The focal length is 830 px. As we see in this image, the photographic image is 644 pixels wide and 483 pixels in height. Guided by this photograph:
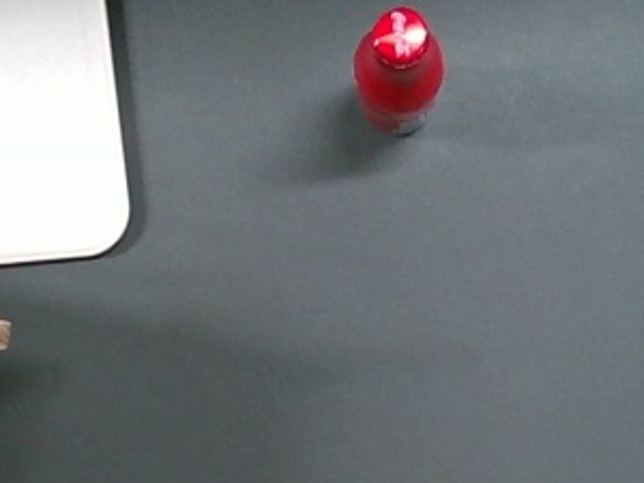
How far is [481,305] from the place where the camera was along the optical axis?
0.598 meters

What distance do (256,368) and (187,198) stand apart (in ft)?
0.437

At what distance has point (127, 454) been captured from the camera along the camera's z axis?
613 mm

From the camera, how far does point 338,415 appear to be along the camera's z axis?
23.77 inches

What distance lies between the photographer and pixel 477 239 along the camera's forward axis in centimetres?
59.9

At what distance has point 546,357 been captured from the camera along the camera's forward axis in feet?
1.951

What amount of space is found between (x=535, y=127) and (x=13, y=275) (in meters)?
0.395

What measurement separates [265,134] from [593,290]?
0.263 m

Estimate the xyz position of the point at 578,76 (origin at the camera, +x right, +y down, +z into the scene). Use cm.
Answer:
(18.2, -11.6, 59.6)

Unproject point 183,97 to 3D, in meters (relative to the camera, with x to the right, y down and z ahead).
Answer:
(-0.099, -0.101, 0.613)

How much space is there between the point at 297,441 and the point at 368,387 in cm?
6.7

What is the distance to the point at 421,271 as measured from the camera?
60.1cm

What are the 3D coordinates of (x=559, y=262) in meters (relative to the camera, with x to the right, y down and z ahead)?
(0.172, 0.016, 0.595)

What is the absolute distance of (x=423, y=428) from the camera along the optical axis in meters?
0.600

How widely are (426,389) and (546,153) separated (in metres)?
0.191

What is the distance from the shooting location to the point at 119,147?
61.6cm

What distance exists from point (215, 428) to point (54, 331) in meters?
0.139

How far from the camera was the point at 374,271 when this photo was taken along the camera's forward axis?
603 mm
